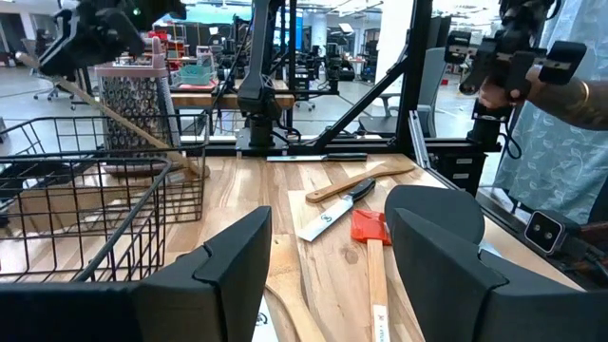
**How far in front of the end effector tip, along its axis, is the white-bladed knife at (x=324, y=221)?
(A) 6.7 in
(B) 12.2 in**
B

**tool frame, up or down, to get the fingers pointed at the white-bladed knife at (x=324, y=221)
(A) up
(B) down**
B

